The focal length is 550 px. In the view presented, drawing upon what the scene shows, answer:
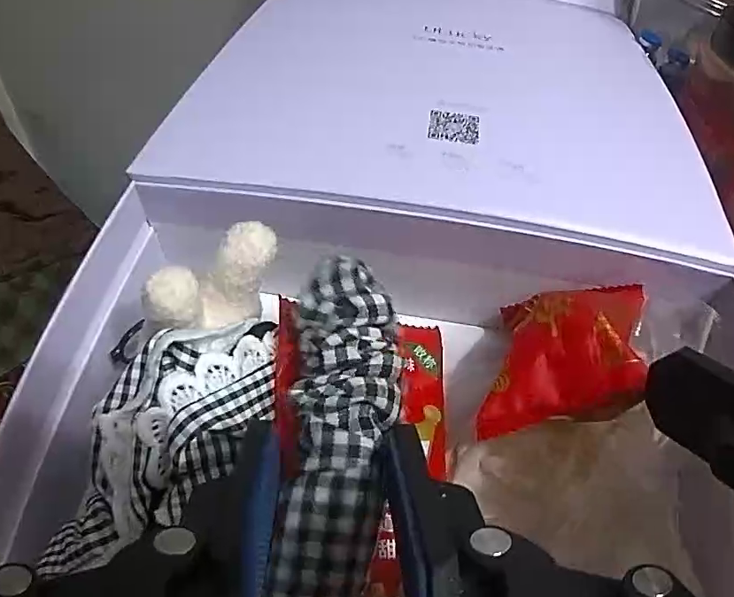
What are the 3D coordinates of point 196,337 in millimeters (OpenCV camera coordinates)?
(-45, 10, 137)

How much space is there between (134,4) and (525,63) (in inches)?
15.02

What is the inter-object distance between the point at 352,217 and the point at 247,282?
0.140 feet

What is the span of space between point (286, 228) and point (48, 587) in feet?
0.452

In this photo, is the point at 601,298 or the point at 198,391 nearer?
the point at 198,391

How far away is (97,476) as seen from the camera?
0.120 metres

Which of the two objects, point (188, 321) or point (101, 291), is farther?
point (101, 291)

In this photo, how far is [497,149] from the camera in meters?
0.187

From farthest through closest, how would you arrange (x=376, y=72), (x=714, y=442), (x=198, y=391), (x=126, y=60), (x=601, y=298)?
(x=126, y=60), (x=376, y=72), (x=601, y=298), (x=198, y=391), (x=714, y=442)

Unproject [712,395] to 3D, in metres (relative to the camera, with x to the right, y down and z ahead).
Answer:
(0.066, 0.018, 0.087)

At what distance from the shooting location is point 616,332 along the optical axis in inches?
5.71

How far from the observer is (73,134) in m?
0.584

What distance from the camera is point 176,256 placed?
0.660ft

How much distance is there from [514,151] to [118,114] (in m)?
0.510

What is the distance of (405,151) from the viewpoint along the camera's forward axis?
184 millimetres

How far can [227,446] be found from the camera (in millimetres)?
126

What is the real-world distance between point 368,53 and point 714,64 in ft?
0.572

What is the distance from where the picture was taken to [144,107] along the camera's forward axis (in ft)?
1.715

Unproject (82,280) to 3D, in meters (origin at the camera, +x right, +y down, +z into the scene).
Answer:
(-0.089, -0.006, 0.154)

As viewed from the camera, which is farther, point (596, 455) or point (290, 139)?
point (290, 139)

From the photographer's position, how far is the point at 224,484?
0.094 m

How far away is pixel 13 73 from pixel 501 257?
0.639 metres

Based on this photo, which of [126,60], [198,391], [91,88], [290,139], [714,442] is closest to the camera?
[714,442]
